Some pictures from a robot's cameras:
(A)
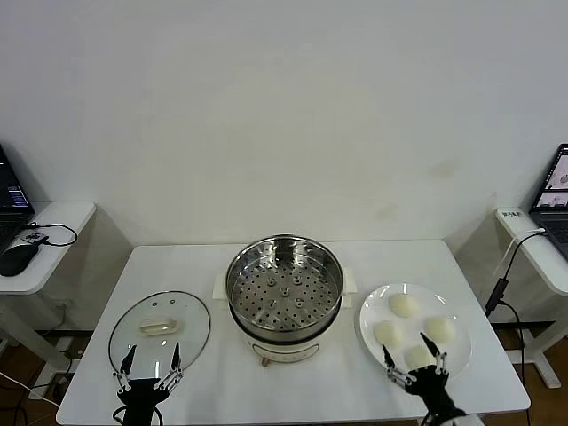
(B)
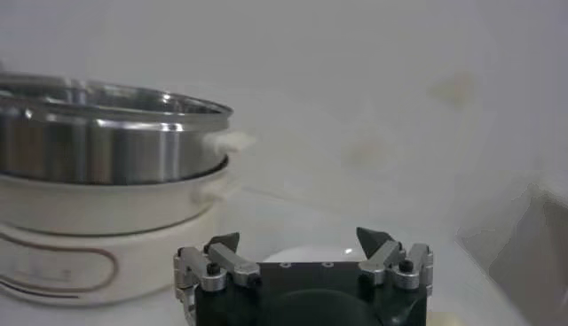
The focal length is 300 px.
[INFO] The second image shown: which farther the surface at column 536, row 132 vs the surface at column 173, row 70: The surface at column 173, row 70
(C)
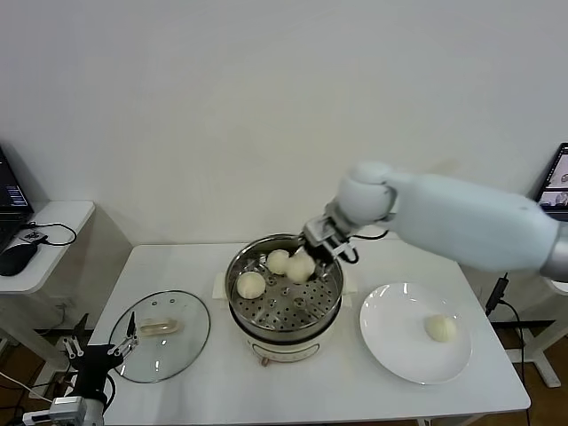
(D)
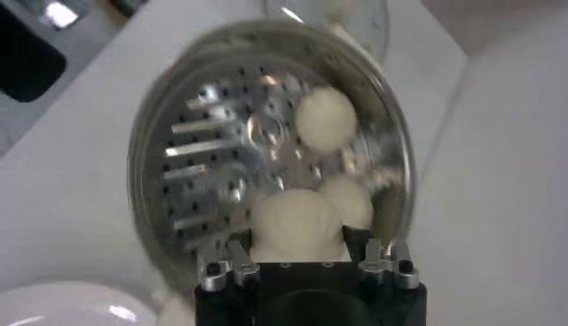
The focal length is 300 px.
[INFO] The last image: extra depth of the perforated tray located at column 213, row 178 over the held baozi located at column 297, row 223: 74 millimetres
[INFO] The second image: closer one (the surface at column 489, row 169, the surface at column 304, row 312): The surface at column 304, row 312
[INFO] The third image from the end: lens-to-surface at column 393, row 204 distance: 646 millimetres
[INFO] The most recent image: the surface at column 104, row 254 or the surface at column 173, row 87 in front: The surface at column 173, row 87
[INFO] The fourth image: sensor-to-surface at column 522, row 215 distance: 412 millimetres
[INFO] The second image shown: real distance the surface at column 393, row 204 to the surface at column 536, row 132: 303 millimetres
